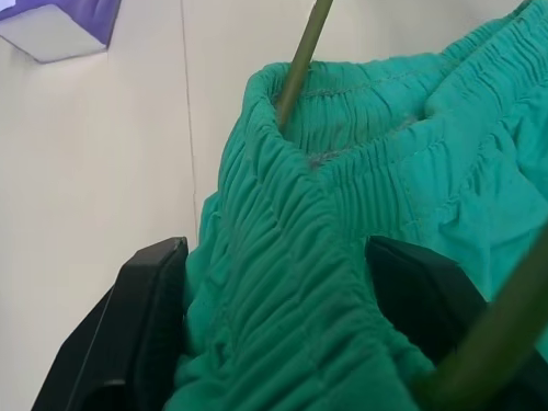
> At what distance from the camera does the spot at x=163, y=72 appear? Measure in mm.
around 323 mm
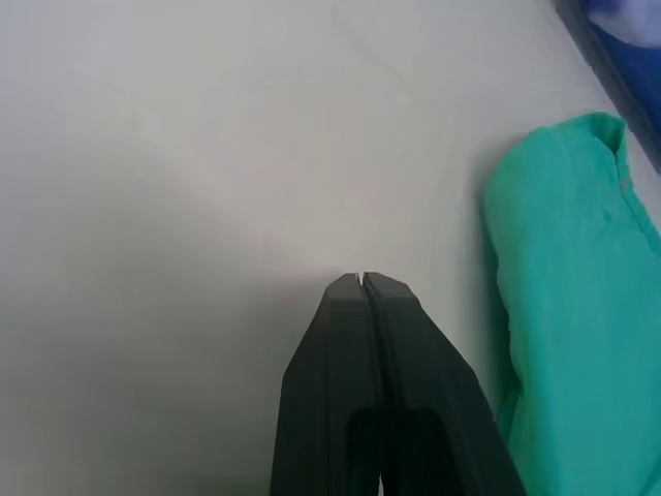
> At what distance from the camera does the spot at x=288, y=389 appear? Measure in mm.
around 63 mm
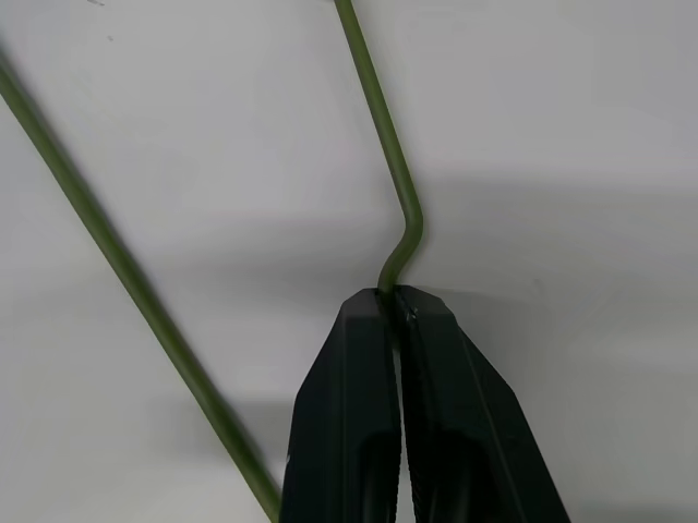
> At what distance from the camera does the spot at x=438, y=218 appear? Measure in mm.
around 96 mm
